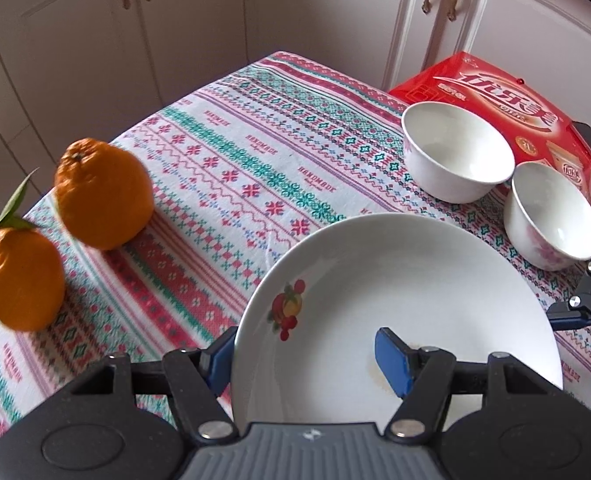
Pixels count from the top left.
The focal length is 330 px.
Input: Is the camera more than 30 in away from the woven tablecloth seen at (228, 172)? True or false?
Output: false
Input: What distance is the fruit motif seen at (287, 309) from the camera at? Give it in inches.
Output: Seen from the camera, the fruit motif seen at (287, 309) lies at a depth of 5.7 in.
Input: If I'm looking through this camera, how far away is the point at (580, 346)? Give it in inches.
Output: The camera is separated from the point at (580, 346) by 7.8 in.
